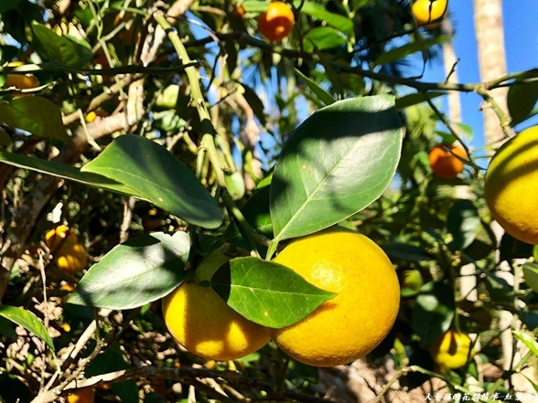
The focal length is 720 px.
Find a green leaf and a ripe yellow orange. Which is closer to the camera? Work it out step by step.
Green leaf: pixel (59, 171), depth ≈ 32.5 cm
Ripe yellow orange: pixel (351, 299), depth ≈ 37.3 cm
Depths: 32.5 < 37.3
Answer: green leaf
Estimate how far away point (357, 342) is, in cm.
37.8
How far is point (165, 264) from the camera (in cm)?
39.3
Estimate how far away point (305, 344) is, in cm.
38.2
